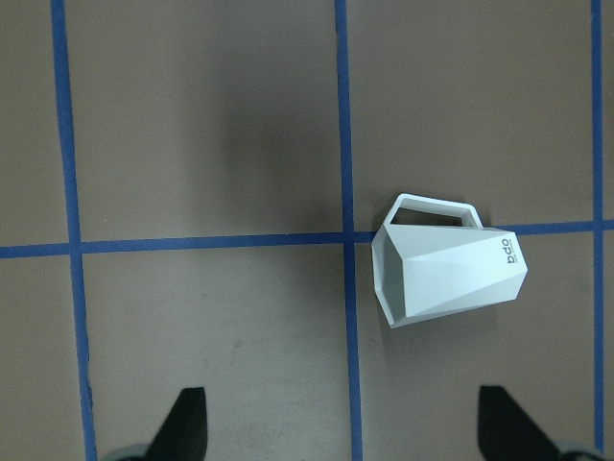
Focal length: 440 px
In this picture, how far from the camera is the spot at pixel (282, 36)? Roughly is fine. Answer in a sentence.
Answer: I'd estimate 382 millimetres.
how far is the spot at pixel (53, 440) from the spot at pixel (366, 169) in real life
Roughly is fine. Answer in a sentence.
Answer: They're about 358 millimetres apart.
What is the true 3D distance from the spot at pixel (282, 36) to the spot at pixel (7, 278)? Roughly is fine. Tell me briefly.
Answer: Straight line: 307 millimetres.
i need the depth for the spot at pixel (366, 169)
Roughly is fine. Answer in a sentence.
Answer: I'd say 397 millimetres.
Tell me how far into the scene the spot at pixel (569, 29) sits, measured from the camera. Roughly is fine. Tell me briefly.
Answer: 412 millimetres.
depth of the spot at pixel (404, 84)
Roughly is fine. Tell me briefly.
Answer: Around 397 millimetres.
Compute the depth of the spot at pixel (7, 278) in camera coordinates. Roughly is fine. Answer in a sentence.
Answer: That's 366 millimetres.
